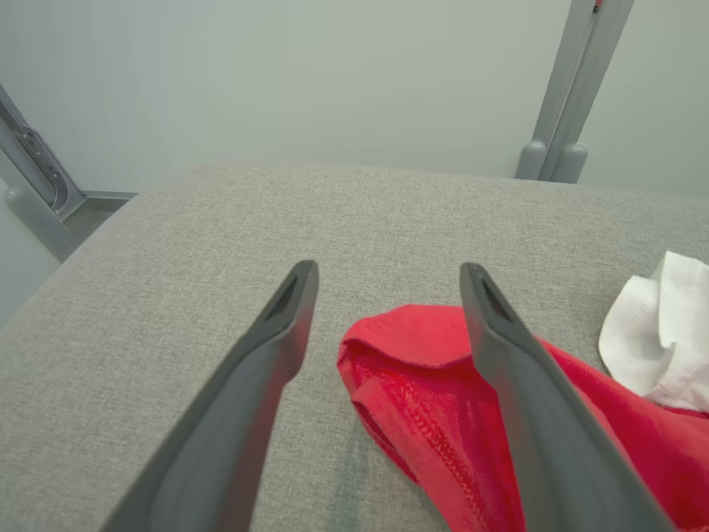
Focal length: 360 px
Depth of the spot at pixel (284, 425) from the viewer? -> 183 mm
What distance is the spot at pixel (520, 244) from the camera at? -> 252 mm
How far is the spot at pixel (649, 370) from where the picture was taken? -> 175 mm
